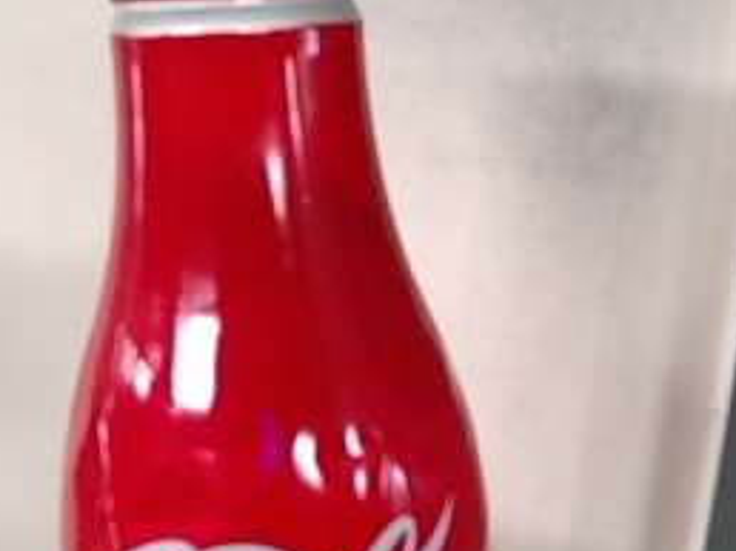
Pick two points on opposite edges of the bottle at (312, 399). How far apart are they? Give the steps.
Actual size ~ 3.8 cm
Endpoints: (75, 404), (457, 396)
Size in pixels = sqrt((457 - 75)**2 + (404 - 396)**2) = 382 px
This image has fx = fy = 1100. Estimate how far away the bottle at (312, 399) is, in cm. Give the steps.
Depth = focal length * actual size / size in pixels = 1100 * 3.8 / 382 = 10.9 cm
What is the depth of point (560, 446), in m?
0.226
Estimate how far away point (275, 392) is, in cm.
10.2
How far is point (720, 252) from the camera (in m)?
0.217
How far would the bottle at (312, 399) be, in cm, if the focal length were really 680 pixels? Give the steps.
Depth = focal length * actual size / size in pixels = 680 * 3.8 / 382 = 6.8 cm
